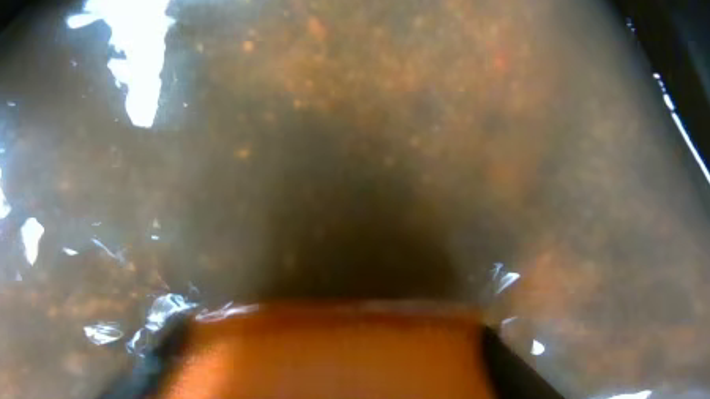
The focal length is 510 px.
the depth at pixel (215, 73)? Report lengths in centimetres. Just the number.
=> 7.8
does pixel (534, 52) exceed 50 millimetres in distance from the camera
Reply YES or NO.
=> YES
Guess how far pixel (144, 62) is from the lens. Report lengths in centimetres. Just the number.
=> 7.6
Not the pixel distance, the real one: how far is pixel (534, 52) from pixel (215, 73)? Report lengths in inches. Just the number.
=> 2.1
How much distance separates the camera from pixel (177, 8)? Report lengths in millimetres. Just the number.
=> 74
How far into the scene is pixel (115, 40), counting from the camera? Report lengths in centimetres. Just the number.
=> 7.4
